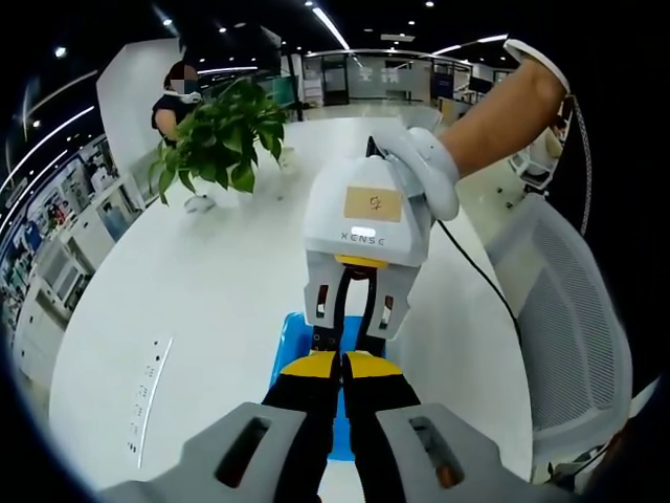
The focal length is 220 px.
1. What does the tan sticker near <366, 203> measure lengthwise?
1.0 inches
